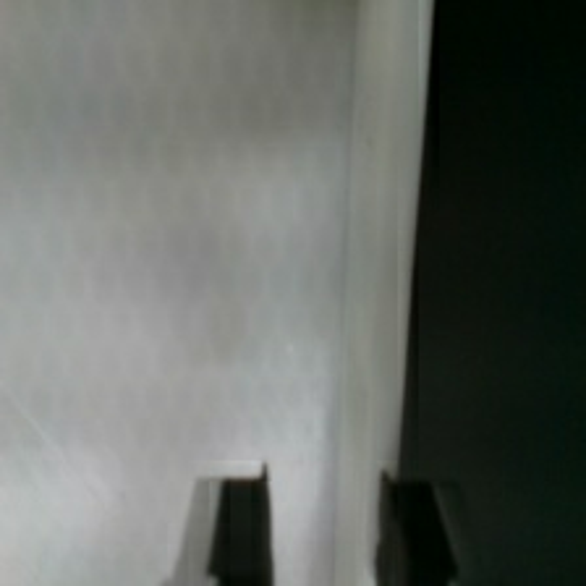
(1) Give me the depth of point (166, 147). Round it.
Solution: 4 in
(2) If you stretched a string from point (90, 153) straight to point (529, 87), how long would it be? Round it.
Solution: 4 in
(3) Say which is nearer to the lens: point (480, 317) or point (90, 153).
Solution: point (90, 153)
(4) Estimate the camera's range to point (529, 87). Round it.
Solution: 4 in
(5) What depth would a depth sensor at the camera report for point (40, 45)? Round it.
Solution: 4 in
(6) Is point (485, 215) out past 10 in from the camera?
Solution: no
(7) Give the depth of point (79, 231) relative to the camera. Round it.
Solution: 4 in
